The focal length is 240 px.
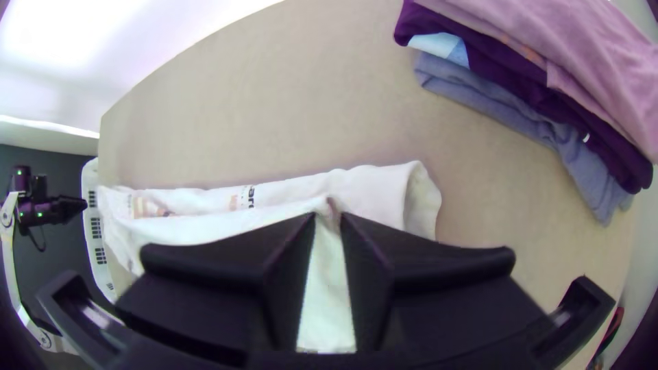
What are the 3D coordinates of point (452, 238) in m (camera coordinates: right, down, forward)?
(0.110, 0.073, 0.180)

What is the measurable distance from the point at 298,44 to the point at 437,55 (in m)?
0.15

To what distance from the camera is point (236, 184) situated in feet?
0.84

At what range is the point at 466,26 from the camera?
0.13 meters

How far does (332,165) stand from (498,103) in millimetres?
167

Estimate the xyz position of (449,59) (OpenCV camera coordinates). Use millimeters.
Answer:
(99, -81, 166)

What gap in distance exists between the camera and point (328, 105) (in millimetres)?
228

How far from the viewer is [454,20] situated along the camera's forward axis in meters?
0.13

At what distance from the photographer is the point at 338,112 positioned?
22.4cm

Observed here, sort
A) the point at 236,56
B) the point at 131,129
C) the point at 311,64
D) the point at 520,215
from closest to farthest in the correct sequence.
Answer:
the point at 520,215
the point at 311,64
the point at 236,56
the point at 131,129

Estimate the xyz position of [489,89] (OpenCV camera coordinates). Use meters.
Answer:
(0.138, -0.058, 0.163)

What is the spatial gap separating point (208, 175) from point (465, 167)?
11.41 inches

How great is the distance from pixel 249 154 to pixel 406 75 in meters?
0.18

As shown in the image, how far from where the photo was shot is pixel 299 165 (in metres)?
0.23

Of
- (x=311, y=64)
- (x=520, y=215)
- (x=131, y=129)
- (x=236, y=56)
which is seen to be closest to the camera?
(x=520, y=215)

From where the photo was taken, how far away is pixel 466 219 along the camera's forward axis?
178 millimetres

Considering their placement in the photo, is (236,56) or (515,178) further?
(236,56)

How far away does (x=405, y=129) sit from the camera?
0.20 meters

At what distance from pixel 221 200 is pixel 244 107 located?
0.376ft

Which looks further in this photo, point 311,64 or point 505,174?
point 311,64

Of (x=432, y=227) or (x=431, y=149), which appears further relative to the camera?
(x=431, y=149)

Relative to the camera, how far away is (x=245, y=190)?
0.660 feet

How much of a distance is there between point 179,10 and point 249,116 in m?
0.25
